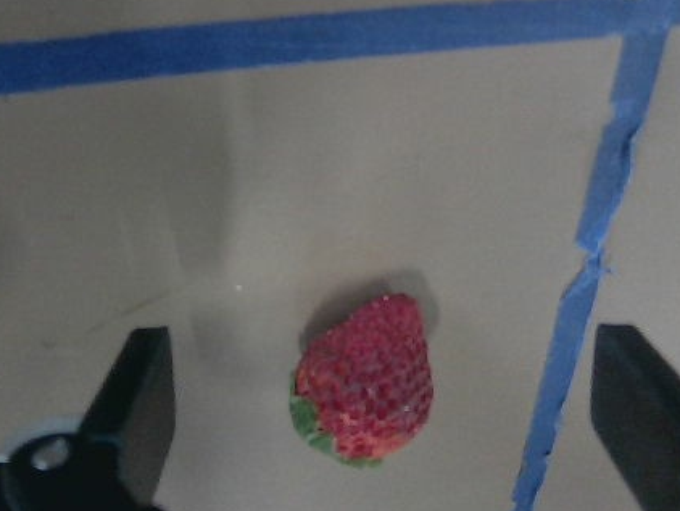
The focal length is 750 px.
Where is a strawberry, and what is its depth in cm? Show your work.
Position in the image: (363, 382)
Edges: (300, 434), (426, 345)
Span in pixels = √((426 − 300)² + (434 − 345)²) = 154 px
True span ≈ 3.5 cm
Depth = focal length × true span / span in pixels = 750 × 3.5 / 154 = 17.0 cm
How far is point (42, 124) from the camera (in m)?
0.139
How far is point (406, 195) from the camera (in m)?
0.165
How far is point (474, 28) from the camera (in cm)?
14.5
